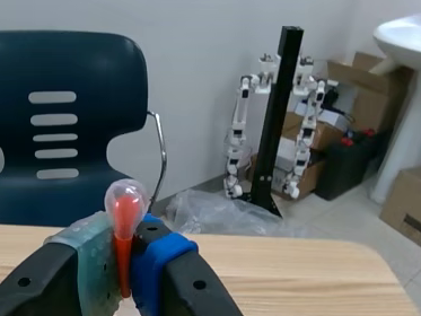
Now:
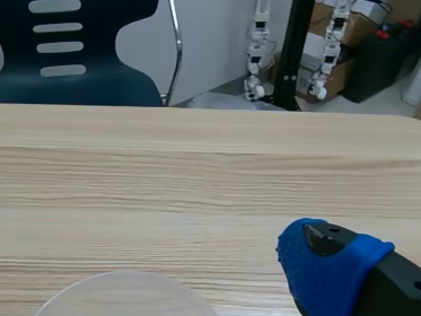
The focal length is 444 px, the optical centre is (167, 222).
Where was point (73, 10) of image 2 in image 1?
[70, 124]
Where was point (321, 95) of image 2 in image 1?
[294, 194]
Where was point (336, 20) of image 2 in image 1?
[305, 130]
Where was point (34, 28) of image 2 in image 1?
[34, 138]
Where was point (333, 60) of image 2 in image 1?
[304, 163]
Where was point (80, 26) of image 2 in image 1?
[75, 136]
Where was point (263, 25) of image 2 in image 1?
[240, 132]
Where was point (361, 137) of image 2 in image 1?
[316, 261]
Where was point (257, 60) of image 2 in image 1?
[236, 162]
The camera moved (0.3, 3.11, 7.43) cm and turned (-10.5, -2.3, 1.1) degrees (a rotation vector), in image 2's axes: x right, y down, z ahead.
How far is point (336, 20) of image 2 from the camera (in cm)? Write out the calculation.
In image 1: (305, 130)
Lens distortion: small
Without the rotation = (305, 130) rotated by (10.5, 2.3, -1.1) degrees = (331, 36)
Parallax in y = 36 - 20 = 16 px
Pixels from centre = 36 - 222 = -186 px
Depth = (focal length * move down - pixels from centre * move ahead) / parallax = (444 * 3.11 - (-186) * 7.43) / 16 = (1380.84 - (-1381.98)) / 16 = 2762.82 / 16 = 172.7 cm
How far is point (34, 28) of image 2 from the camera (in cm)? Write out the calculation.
In image 1: (34, 138)
Lens distortion: small
Without the rotation = (34, 138) rotated by (10.5, 2.3, -1.1) degrees = (44, 54)
Parallax in y = 54 - 28 = 26 px
Pixels from centre = 54 - 222 = -168 px
Depth = (focal length * move down - pixels from centre * move ahead) / parallax = (444 * 3.11 - (-168) * 7.43) / 26 = (1380.84 - (-1248.24)) / 26 = 2629.08 / 26 = 101.1 cm
